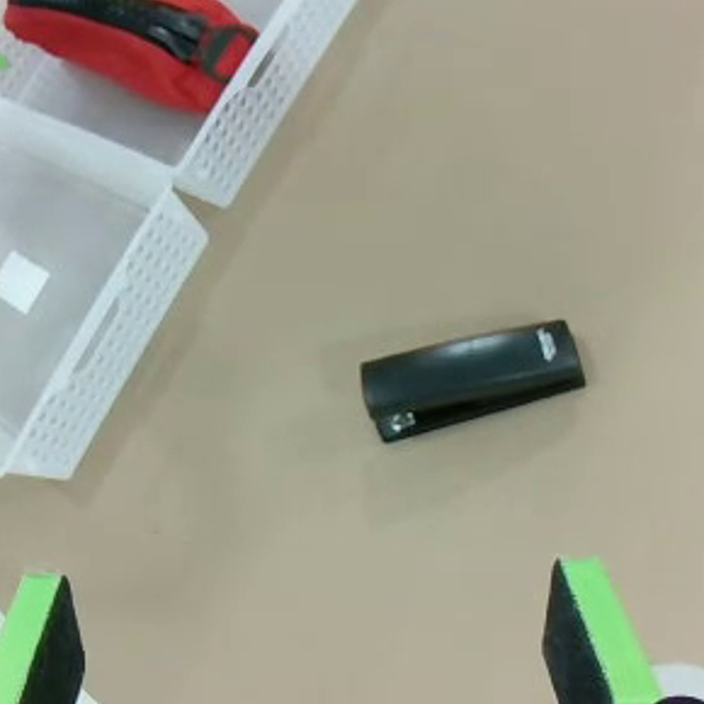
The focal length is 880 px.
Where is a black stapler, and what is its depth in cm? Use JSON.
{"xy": [421, 392], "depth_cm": 45.5}
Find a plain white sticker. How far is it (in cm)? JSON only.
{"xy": [20, 277], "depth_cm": 65.1}
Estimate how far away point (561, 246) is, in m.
0.494
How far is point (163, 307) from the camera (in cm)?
58.1
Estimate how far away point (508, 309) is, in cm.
49.6
